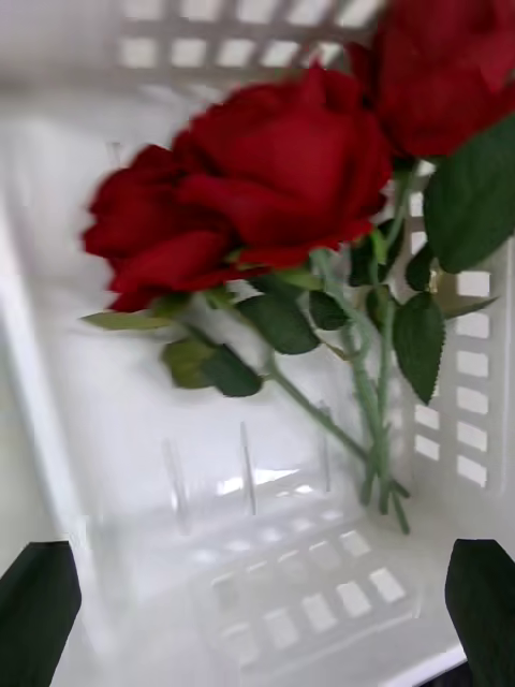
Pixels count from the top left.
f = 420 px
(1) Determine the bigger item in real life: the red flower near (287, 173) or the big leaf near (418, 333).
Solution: the red flower
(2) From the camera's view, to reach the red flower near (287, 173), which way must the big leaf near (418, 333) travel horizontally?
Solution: left
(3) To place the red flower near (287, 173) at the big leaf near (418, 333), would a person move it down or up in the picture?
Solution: down
